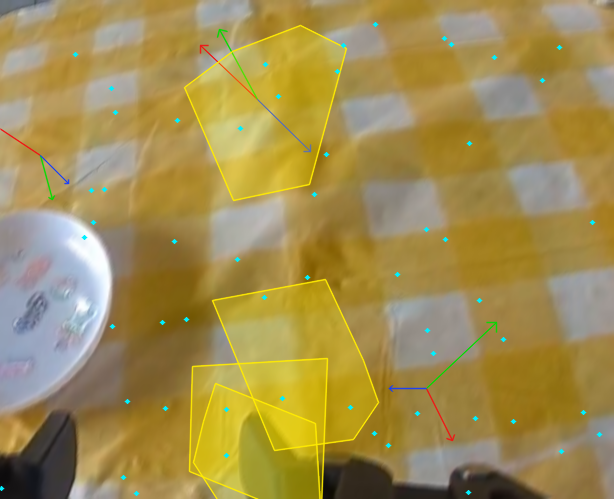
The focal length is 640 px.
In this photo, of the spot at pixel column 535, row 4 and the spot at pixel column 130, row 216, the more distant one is the spot at pixel column 535, row 4.
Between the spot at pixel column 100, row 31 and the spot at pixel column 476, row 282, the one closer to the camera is the spot at pixel column 476, row 282.
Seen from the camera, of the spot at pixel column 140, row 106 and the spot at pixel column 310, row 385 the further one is the spot at pixel column 140, row 106.
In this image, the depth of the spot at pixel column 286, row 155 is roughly 0.29 metres.
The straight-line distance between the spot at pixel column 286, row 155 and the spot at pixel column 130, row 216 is 0.07 metres.
